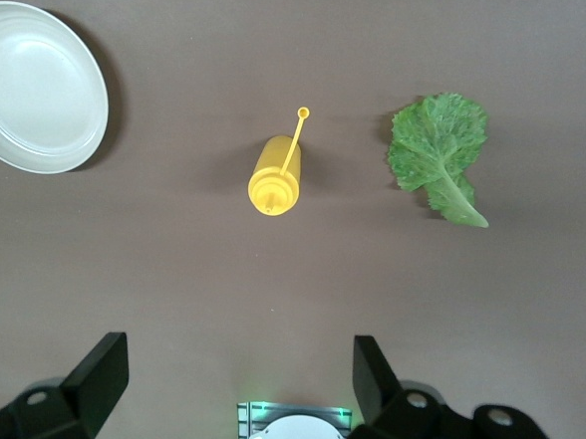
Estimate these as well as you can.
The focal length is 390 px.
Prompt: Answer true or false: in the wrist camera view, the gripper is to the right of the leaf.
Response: False.

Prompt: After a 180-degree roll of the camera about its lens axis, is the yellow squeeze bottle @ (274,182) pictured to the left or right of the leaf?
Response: Right.

